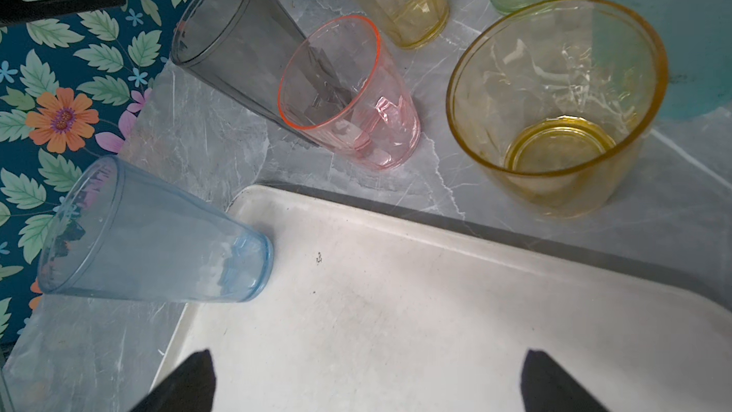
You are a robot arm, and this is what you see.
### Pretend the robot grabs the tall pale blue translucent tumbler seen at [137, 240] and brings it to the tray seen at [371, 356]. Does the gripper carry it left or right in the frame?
right

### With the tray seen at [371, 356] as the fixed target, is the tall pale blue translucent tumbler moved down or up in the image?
down

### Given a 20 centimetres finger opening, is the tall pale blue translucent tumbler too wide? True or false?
false

